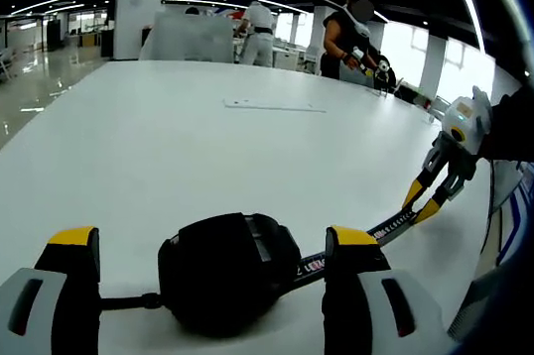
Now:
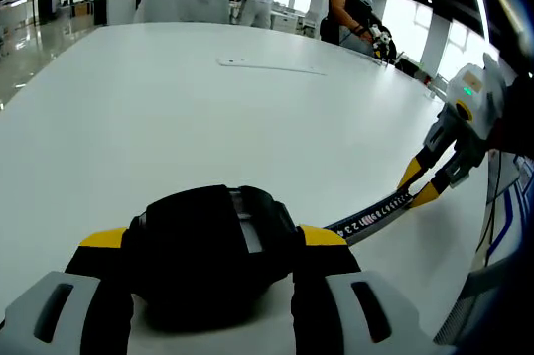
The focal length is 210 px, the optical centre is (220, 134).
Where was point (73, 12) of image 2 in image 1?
[81, 42]
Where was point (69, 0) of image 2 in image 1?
[77, 29]
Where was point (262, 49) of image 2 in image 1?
[265, 88]
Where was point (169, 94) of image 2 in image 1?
[178, 135]
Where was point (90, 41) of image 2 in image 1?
[99, 76]
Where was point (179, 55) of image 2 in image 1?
[186, 95]
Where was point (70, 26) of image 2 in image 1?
[78, 56]
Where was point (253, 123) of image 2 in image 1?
[258, 162]
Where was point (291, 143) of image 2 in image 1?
[293, 180]
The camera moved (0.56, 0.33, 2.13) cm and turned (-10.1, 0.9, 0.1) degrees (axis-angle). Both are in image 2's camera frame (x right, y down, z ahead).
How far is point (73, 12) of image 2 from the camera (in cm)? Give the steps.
Match in image 1: (81, 42)
Lens distortion: too large to triangulate
Depth by eye ≈ 387.2 cm
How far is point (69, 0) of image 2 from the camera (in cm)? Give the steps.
Match in image 1: (77, 29)
Lens distortion: too large to triangulate
Depth by eye ≈ 363.3 cm
